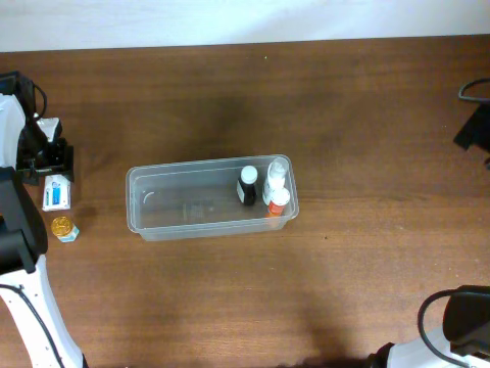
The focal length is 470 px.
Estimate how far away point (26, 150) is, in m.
0.82
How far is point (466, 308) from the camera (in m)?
0.48
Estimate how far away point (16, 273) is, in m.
0.60
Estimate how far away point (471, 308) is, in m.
0.47
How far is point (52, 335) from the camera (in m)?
0.64
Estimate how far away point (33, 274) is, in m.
0.60
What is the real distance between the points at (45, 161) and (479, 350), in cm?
71.9
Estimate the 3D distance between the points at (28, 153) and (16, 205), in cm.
27.7
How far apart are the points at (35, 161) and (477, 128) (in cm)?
71.4
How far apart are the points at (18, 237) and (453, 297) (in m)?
0.52
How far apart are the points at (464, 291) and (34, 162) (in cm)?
69.8
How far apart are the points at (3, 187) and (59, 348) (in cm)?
24.7
